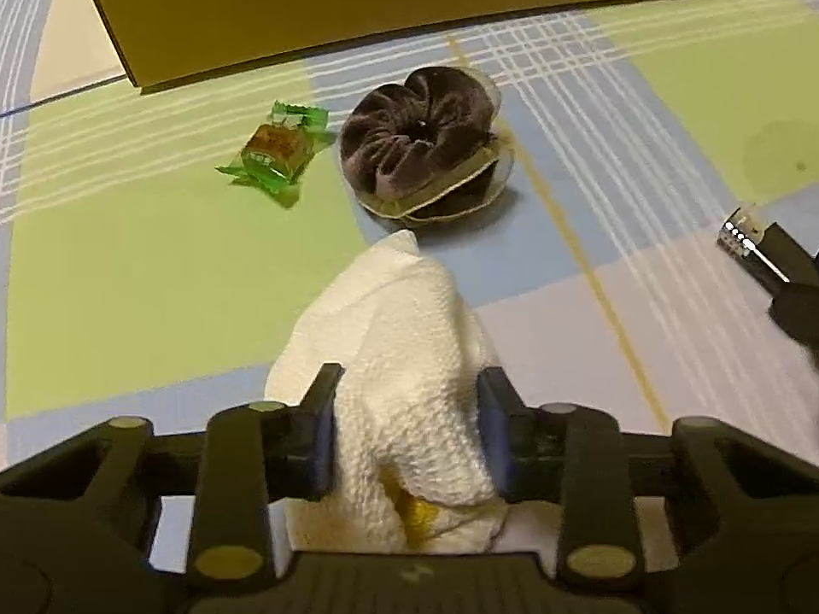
Please compute the straight-line distance between the dark velvet scrunchie near x=412, y=131 and the white cloth near x=392, y=321.
(A) 194 mm
(B) 99 mm
B
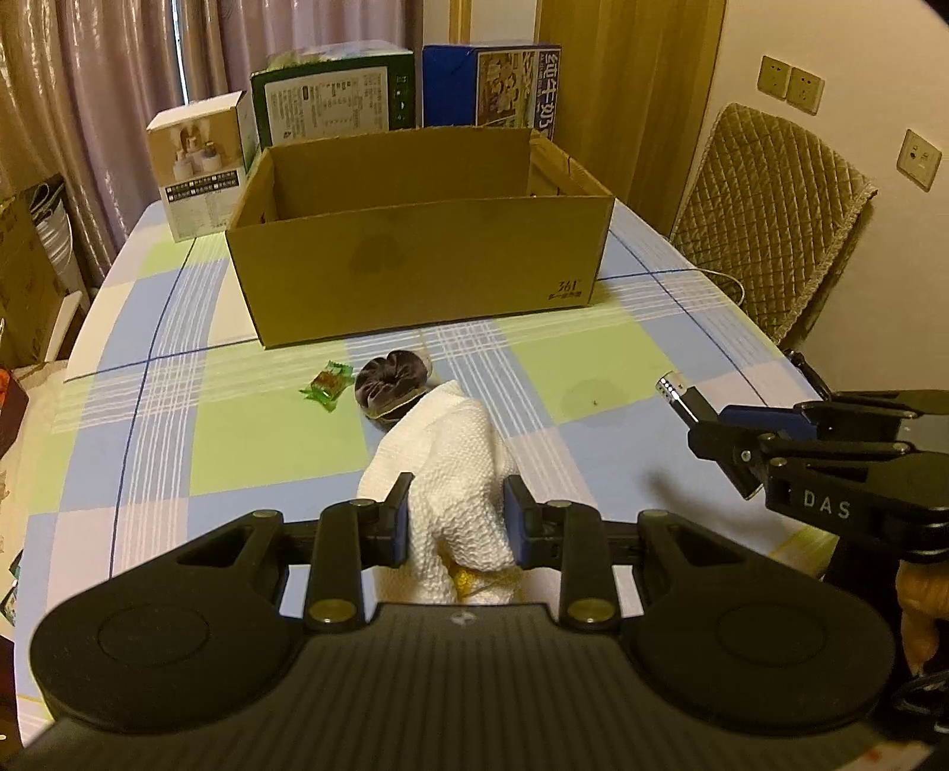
Please compute the straight-line distance between the dark purple scrunchie near x=400, y=373 and the white cloth near x=446, y=440.
(A) 205 mm
(B) 444 mm
A
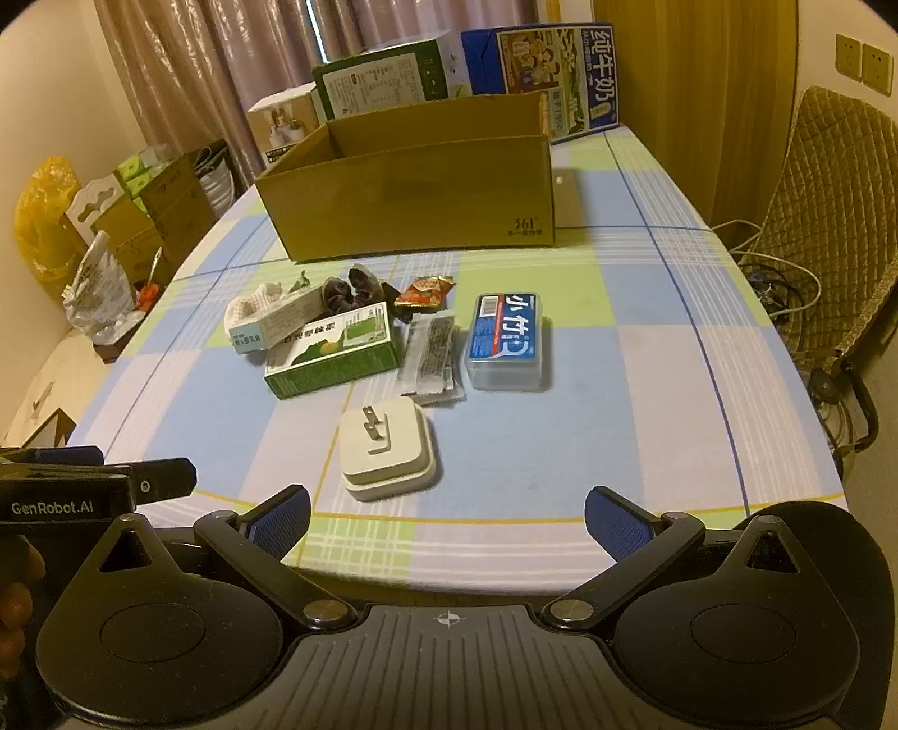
Please compute the straight-line distance between the blue label near x=506, y=318 and the small red snack wrapper near x=425, y=292.
(A) 96 mm
(B) 332 mm
(C) 179 mm
A
